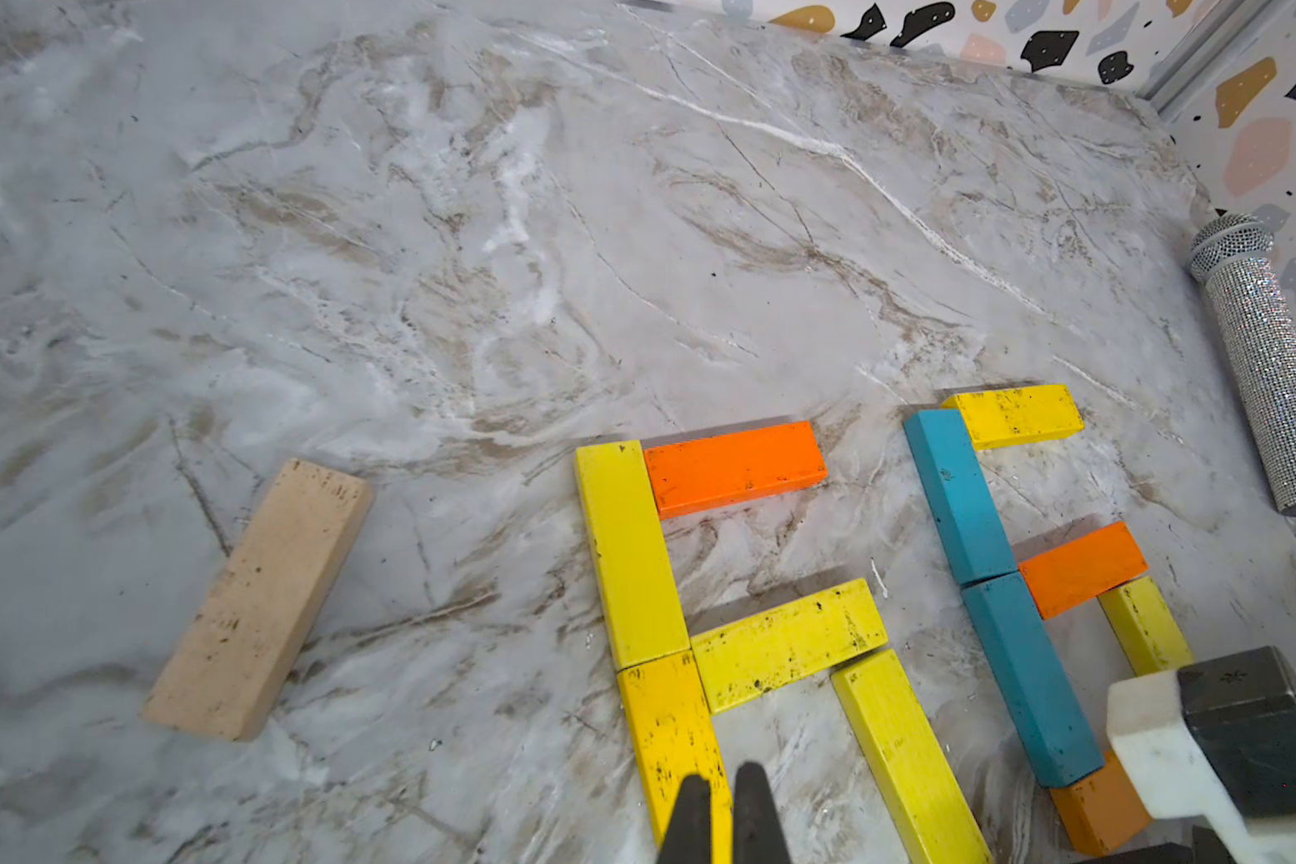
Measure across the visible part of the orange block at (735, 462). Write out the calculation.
Physical size ≈ 3.1 cm
Opposite edges: (729, 434), (744, 500)
Size in the image = √((744 − 729)² + (500 − 434)²) = 68 px
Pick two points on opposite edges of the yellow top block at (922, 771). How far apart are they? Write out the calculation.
Physical size ≈ 3.2 cm
Opposite edges: (881, 791), (946, 761)
Size in the image = √((946 − 881)² + (791 − 761)²) = 72 px
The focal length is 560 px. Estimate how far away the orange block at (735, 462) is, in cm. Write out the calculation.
Distance = focal length × physical size / size in the image = 560 × 3.1 / 68 = 25.5 cm
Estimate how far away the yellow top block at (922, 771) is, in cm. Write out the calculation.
Distance = focal length × physical size / size in the image = 560 × 3.2 / 72 = 24.9 cm
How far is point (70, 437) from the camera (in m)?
0.201
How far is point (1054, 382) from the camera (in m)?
0.374
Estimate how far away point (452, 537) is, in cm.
22.7
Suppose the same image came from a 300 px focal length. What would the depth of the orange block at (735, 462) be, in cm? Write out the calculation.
Distance = focal length × physical size / size in the image = 300 × 3.1 / 68 = 13.7 cm
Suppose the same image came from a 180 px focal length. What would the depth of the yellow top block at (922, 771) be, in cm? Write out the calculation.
Distance = focal length × physical size / size in the image = 180 × 3.2 / 72 = 8.0 cm
